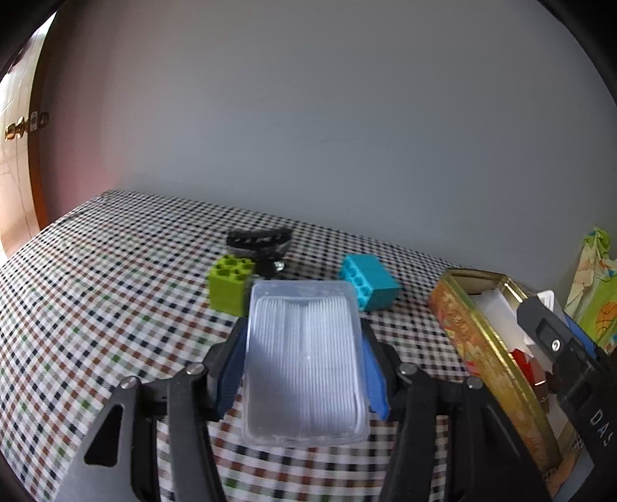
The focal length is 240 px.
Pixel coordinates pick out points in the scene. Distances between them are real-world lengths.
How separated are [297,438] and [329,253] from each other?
0.869ft

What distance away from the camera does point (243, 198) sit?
39.9 centimetres

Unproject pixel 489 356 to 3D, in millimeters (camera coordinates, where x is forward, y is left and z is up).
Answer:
(162, -181, -92)

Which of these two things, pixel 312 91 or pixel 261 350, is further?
pixel 312 91

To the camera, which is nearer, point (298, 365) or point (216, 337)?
point (298, 365)

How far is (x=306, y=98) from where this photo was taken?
12.03 inches

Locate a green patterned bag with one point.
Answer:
(596,285)

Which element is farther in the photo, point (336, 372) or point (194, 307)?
point (194, 307)

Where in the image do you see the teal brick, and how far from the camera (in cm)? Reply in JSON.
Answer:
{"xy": [368, 282], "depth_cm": 23.0}

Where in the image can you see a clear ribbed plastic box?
(304, 362)

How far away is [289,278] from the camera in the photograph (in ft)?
0.843

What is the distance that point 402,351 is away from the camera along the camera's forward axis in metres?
0.199

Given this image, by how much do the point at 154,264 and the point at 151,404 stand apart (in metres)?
0.203

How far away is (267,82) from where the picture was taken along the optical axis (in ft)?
0.966

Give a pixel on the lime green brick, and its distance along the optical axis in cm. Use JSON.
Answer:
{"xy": [230, 284], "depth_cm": 17.6}

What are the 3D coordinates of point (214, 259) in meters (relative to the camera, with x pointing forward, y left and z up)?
(0.258, 0.099, 0.002)

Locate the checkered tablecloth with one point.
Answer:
(96, 294)

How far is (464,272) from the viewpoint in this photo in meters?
0.269

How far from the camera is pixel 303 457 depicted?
0.357ft

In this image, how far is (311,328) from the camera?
10.6 cm

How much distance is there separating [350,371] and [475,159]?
16.76 inches

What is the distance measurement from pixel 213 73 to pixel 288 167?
223 millimetres
